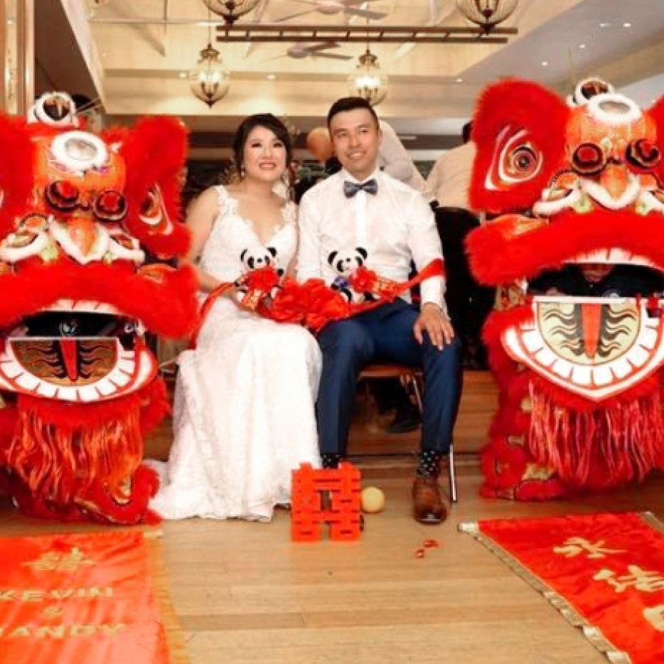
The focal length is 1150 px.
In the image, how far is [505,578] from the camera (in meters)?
2.68

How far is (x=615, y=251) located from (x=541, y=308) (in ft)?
0.85

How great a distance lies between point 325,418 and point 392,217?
0.74 m

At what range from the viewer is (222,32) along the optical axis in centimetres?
1100

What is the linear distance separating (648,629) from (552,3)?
314 inches

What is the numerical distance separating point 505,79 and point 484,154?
0.22 metres

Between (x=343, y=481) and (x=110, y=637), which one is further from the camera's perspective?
(x=343, y=481)

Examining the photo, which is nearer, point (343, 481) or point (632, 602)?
point (632, 602)

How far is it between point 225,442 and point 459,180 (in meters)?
2.73

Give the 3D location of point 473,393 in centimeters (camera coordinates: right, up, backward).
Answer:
(71, -31, -576)

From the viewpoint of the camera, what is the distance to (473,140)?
11.1 feet

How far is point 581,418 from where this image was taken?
3168 millimetres

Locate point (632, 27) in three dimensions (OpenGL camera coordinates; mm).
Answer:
(2466, 2501, -9385)

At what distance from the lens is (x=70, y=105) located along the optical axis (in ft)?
10.3

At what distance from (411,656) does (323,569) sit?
65 cm

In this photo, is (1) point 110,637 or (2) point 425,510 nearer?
(1) point 110,637

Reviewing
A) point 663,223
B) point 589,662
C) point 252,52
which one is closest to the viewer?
point 589,662

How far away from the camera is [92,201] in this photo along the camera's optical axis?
297cm

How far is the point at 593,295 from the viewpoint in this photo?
3316mm

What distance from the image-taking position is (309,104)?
14.1 m

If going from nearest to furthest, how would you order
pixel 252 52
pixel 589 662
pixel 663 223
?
1. pixel 589 662
2. pixel 663 223
3. pixel 252 52

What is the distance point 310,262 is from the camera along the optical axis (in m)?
3.68

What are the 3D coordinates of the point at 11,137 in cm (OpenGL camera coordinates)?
(-81, 49, -289)
